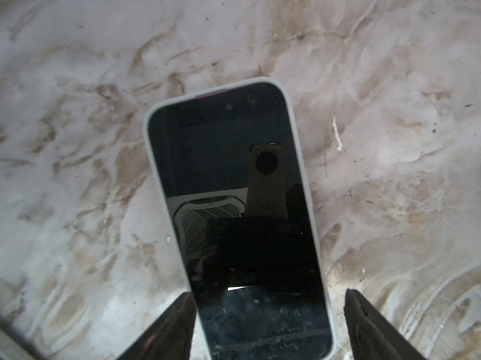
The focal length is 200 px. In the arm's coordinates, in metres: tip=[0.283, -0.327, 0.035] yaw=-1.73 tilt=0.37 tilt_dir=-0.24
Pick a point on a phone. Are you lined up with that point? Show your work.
Phone: pixel (221, 139)
Where the gripper would land: (267, 281)
Gap right in the image: about -0.024 m
Gap up in the image: about 0.074 m
Image right, in the arm's axes = (cos(yaw), sin(yaw)) = (cos(-1.73), sin(-1.73)) = (-0.159, -0.987)
Image up, in the arm's axes = (-sin(yaw), cos(yaw)) = (0.987, -0.159)
Move = gap right * image right + gap up * image up = -0.024 * (-0.159, -0.987) + 0.074 * (0.987, -0.159) = (0.077, 0.012) m
Target = tip + move = (0.283, -0.327) + (0.077, 0.012) = (0.360, -0.315) m
Distance to move = sqrt(0.077^2 + 0.012^2) = 0.078 m
Lined up (within 0.02 m)? 0.078 >= 0.02, so no
